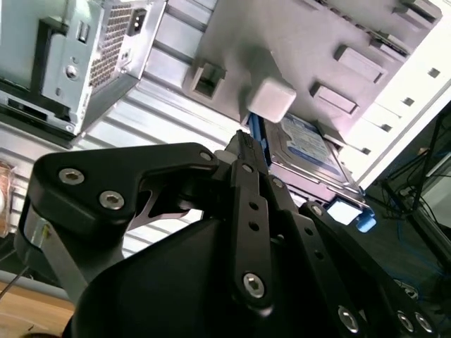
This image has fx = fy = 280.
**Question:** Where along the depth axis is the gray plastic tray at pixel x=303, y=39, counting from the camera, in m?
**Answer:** ~0.307 meters

